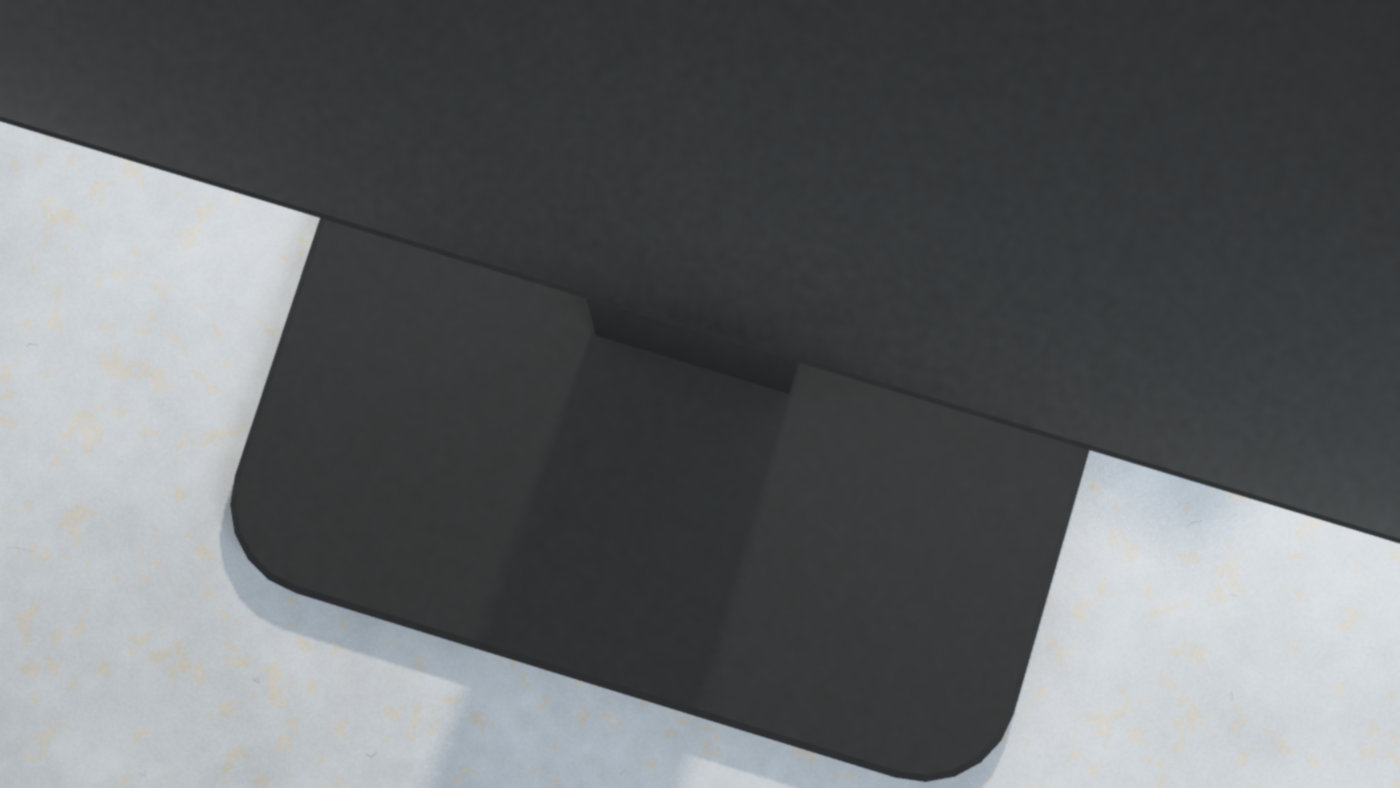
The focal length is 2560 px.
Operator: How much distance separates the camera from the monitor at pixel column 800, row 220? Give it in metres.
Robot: 0.418 m
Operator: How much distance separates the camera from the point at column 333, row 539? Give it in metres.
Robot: 0.690 m
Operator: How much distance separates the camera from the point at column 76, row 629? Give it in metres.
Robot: 0.697 m
